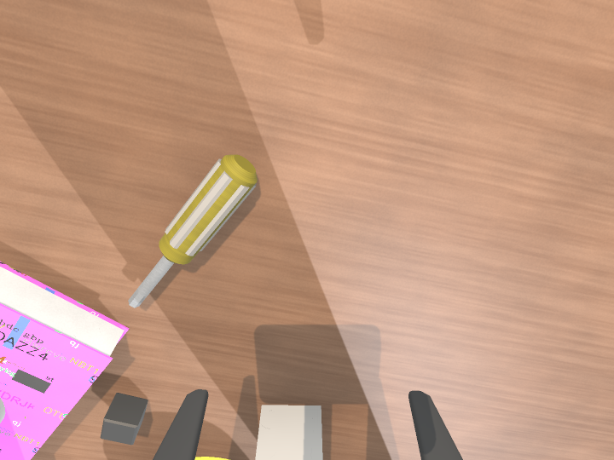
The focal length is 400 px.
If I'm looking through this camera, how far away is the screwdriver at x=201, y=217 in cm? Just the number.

16.8

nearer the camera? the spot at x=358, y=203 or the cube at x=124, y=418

spot at x=358, y=203

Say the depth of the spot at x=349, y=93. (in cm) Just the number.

15.9

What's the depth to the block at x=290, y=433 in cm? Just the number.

23.7

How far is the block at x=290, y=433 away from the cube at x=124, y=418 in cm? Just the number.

9.7

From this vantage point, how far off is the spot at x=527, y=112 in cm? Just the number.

16.3

